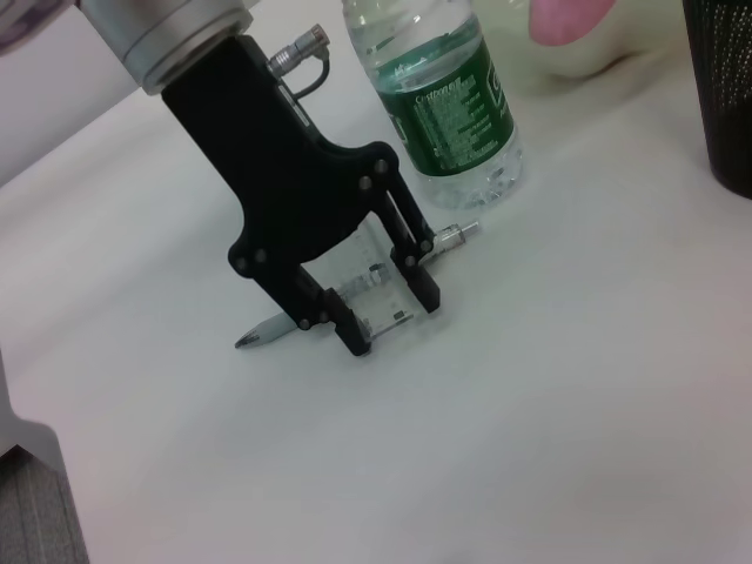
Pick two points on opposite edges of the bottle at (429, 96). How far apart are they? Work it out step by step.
Real span ~ 5.6 cm
Endpoints: (388, 111), (496, 74)
Apparent span = sqrt((496 - 388)**2 + (111 - 74)**2) = 114 px
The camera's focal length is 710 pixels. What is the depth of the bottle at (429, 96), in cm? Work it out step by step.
Depth = focal length * real span / apparent span = 710 * 5.6 / 114 = 34.9 cm
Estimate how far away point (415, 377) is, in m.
0.328
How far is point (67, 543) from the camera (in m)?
1.479
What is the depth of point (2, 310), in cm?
55.4
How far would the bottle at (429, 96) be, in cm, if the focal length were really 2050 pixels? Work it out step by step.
Depth = focal length * real span / apparent span = 2050 * 5.6 / 114 = 100.7 cm
